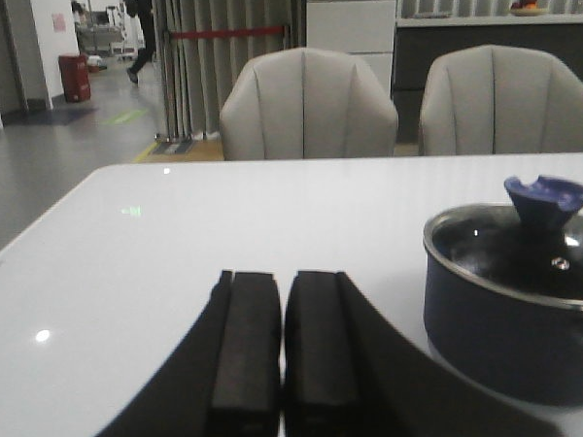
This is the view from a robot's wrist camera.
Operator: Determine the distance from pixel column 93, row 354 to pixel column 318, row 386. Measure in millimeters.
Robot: ~382 millimeters
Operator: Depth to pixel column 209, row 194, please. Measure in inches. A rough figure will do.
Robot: ~29 inches
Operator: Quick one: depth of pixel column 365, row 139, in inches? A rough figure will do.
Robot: ~51 inches
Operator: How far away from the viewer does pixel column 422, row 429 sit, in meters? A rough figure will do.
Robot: ~0.06 meters
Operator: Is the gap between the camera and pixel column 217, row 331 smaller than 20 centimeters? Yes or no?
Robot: Yes
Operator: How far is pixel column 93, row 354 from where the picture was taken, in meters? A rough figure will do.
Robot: ~0.41 meters
